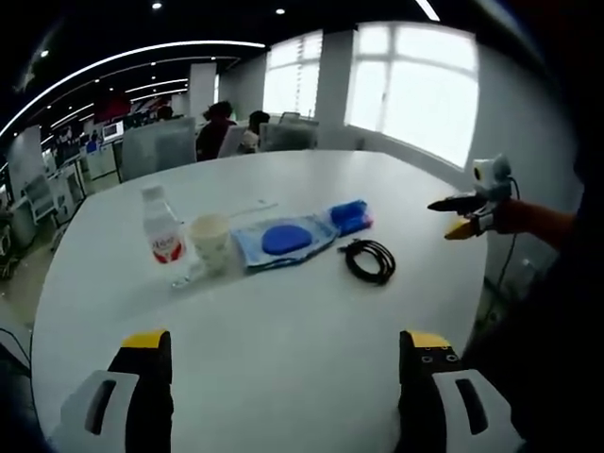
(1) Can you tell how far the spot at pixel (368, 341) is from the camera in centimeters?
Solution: 25.6
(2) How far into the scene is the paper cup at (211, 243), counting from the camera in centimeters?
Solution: 29.9
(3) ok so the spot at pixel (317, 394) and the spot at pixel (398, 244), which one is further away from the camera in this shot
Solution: spot at pixel (398, 244)
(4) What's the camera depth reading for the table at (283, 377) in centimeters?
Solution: 20.9
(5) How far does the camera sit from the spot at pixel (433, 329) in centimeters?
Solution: 26.3
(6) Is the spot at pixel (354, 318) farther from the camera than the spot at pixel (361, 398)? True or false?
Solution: true
